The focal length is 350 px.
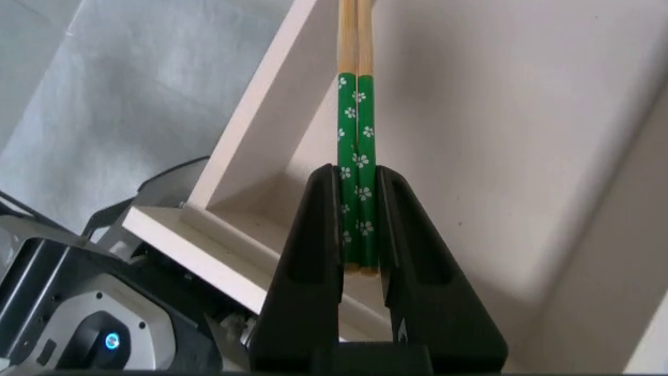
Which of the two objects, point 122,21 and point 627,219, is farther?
point 122,21

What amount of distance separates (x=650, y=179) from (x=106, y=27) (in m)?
1.098

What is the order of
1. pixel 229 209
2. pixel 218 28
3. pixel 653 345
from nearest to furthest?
pixel 653 345
pixel 229 209
pixel 218 28

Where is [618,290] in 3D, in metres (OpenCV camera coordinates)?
(0.213, 0.077, 0.263)

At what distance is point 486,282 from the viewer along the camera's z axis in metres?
0.374

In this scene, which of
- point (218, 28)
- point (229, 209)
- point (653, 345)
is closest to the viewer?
point (653, 345)

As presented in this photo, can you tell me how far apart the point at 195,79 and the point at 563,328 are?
32.55 inches

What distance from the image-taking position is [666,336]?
0.221 metres

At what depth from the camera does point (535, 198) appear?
1.202ft

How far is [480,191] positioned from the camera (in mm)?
379

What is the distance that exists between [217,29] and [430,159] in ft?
2.179

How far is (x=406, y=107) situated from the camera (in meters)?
0.387

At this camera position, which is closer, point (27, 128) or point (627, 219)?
point (627, 219)

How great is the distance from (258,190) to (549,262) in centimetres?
30.7

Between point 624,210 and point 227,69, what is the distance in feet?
2.502

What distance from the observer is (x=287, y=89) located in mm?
301

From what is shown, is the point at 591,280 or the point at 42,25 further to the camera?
the point at 42,25

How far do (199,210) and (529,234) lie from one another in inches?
12.74

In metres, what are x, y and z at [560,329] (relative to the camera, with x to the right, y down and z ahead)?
(0.202, 0.126, 0.312)

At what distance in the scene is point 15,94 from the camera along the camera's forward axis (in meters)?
0.893

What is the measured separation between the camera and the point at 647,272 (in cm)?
24.4

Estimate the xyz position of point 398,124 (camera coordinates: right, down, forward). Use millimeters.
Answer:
(72, -70, 389)

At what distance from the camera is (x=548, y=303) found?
0.352 metres
